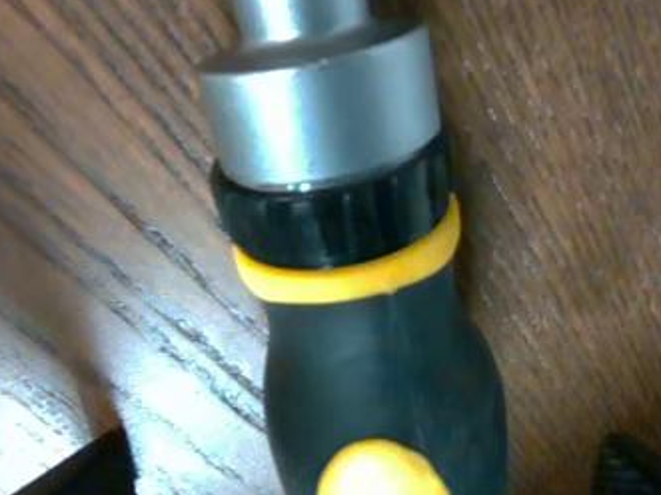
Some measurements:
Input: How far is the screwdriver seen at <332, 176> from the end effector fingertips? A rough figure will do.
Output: The gap is 6 cm.
